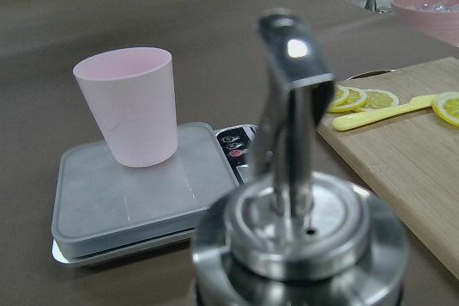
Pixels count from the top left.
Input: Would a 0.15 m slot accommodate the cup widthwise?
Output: Yep.
